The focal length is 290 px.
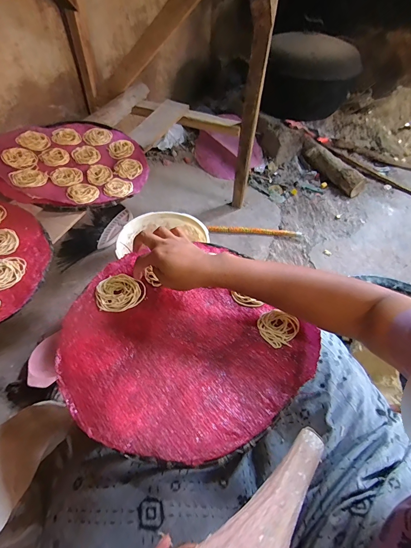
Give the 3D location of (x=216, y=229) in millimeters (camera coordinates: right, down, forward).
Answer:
(41, -174, 1145)

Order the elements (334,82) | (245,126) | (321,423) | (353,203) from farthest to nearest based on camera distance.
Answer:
(353,203) → (334,82) → (245,126) → (321,423)

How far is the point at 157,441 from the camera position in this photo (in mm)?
341

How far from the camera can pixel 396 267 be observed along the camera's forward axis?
3.549 feet

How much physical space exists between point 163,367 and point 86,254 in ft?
2.57

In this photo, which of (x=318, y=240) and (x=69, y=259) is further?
(x=318, y=240)

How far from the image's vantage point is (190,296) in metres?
0.48

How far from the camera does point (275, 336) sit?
43.6cm

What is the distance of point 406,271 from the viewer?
3.507 feet

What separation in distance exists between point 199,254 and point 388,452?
388mm

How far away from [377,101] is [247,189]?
0.99 meters

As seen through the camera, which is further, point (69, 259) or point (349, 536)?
point (69, 259)

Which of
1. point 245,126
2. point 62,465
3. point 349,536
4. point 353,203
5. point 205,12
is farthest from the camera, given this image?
point 205,12

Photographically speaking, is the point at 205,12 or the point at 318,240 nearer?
the point at 318,240

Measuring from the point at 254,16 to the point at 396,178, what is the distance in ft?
3.55

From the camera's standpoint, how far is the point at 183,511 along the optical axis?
40.0 cm

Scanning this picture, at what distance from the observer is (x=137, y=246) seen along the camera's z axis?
18.83 inches

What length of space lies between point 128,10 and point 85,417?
5.025 ft

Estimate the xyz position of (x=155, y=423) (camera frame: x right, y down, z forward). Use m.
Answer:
(-0.060, 0.180, 0.354)

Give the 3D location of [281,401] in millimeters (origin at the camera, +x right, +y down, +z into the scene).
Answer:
(96, 161, 374)

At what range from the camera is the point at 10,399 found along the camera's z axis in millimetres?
740

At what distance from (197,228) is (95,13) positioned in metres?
0.92

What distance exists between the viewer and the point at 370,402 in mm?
467
